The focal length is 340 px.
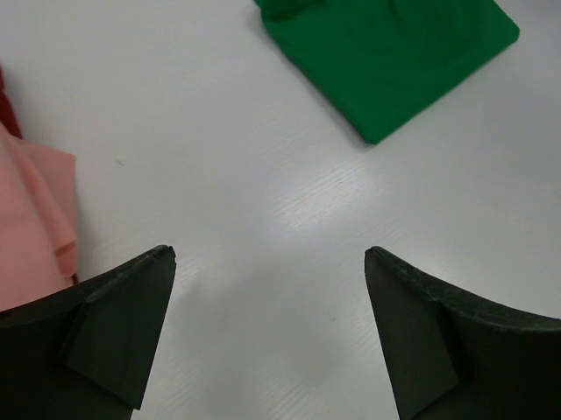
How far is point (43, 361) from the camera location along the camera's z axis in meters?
0.069

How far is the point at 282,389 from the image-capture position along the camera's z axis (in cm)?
27.5

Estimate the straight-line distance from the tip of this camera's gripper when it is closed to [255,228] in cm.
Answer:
15.4

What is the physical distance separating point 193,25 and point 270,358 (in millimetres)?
320

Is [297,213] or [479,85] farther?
[479,85]

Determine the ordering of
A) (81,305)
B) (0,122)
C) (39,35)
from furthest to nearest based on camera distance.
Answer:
1. (39,35)
2. (0,122)
3. (81,305)

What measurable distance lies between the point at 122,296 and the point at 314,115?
0.917 feet

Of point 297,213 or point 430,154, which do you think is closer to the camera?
point 297,213

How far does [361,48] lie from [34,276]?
1.152ft

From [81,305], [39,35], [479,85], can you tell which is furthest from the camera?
[479,85]

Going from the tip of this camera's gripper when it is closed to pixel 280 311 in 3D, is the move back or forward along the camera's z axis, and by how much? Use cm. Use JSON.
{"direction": "forward", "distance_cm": 14.0}

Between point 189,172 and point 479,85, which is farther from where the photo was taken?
point 479,85

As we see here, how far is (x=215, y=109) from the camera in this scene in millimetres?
321

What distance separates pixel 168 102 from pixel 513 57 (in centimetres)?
40.5

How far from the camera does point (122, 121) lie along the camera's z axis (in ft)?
0.989

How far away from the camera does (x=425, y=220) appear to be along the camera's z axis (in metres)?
0.336

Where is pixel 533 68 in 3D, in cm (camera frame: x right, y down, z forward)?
(30.5, -17.8, 41.2)

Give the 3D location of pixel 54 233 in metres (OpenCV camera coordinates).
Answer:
(-0.154, 0.012, 0.229)

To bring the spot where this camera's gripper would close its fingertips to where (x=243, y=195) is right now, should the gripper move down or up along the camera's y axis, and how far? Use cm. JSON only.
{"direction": "up", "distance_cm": 3.4}

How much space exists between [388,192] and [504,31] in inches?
10.06

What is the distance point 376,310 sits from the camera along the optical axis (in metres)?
0.135

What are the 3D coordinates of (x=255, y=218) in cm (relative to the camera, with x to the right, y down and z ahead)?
(-2.4, 0.3, 30.4)

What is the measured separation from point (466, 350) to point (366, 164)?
0.284 m

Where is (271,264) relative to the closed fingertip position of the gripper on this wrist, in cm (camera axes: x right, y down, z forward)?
(-0.4, 2.7, 14.8)

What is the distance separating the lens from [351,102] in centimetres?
34.0

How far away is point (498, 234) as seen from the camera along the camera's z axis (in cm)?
34.9

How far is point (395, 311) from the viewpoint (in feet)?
0.363
